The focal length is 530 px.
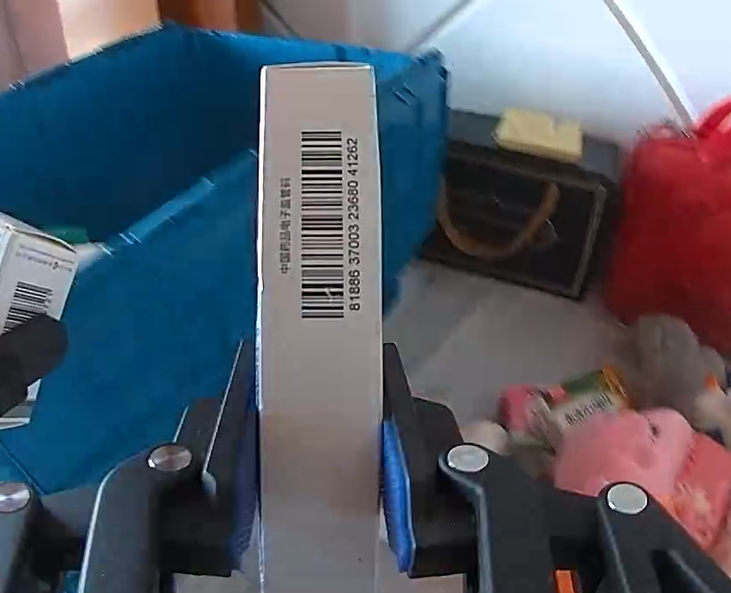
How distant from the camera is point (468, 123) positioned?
63.3cm

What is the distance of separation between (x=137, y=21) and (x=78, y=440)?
2.311 feet

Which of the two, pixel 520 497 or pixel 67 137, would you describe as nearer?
pixel 520 497

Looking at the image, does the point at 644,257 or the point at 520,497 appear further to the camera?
the point at 644,257

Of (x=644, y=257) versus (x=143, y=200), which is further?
(x=143, y=200)

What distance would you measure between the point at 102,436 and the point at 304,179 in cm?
22.0

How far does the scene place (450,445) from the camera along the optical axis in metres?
0.091

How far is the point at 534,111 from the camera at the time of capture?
653 mm

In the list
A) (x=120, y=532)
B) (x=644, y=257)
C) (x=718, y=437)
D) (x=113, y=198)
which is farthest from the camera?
(x=113, y=198)

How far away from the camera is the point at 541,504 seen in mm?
75

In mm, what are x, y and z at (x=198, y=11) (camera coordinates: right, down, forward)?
(-246, -422, 684)

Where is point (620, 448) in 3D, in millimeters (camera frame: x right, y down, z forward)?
(191, 118, 355)

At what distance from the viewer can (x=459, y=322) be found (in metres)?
0.622

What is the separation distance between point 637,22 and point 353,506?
2.095 feet

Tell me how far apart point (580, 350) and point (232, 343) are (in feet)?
1.404

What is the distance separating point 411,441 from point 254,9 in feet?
2.480

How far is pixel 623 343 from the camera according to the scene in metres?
0.576

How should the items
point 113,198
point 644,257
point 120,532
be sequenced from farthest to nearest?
point 113,198 → point 644,257 → point 120,532

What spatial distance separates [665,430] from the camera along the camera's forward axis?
0.364m

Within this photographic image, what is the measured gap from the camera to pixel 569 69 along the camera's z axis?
23.36 inches

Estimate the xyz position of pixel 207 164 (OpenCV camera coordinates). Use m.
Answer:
(-0.230, -0.190, 0.733)

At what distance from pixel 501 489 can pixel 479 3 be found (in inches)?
26.15

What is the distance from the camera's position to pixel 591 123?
62.3cm
